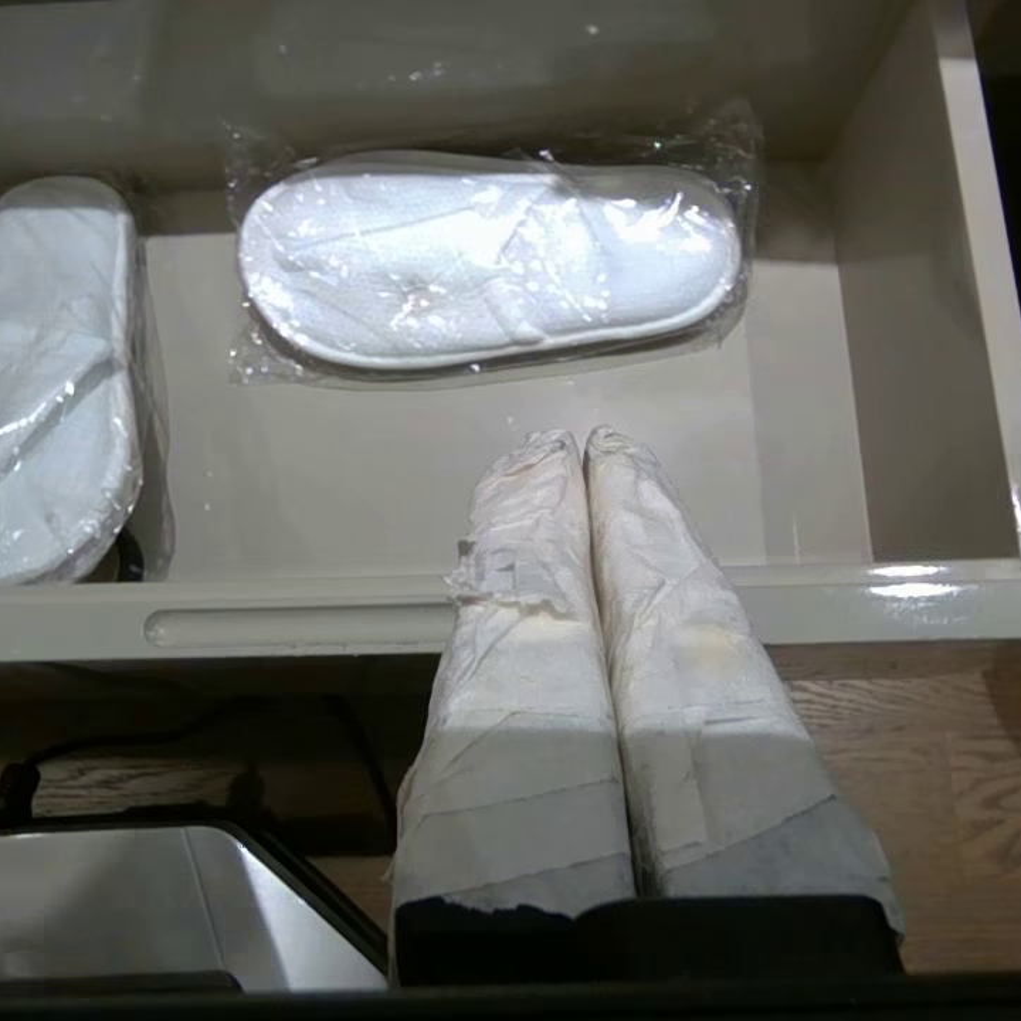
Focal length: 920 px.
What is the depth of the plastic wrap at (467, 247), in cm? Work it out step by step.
Actual span ≈ 28.8 cm
Edge pixels: (239, 259), (752, 233)
Span in pixels = sqrt((752 - 239)^2 + (259 - 233)^2) = 514 px
Depth = focal length * actual span / span in pixels = 920 * 28.8 / 514 = 51.5 cm
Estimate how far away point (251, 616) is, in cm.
31.5
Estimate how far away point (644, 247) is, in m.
0.502
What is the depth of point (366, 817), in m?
0.845
